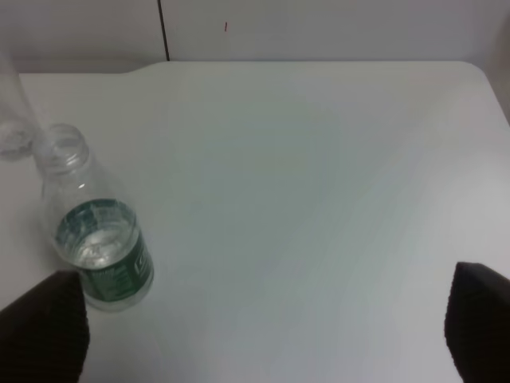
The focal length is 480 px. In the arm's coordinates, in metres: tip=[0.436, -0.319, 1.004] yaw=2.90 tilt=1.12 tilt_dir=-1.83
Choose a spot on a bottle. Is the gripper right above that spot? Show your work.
Bottle: at (89, 221)
Where the gripper would land: below the picture
Error right in the picture: about -0.107 m
Error up in the picture: about 0.138 m
Picture right, in the arm's axes = (cos(yaw), sin(yaw)) = (cos(2.90), sin(2.90)) = (-0.971, 0.239)
Picture up, in the arm's axes = (-sin(yaw), cos(yaw)) = (-0.239, -0.971)
Move = error right * picture right + error up * picture up = -0.107 * (-0.971, 0.239) + 0.138 * (-0.239, -0.971) = (0.071, -0.160) m
Target = tip + move = (0.436, -0.319) + (0.071, -0.160) = (0.507, -0.479) m
Distance to move = sqrt(0.071^2 + (-0.160)^2) = 0.175 m
Lined up (within 0.02 m)? 0.175 >= 0.02, so no
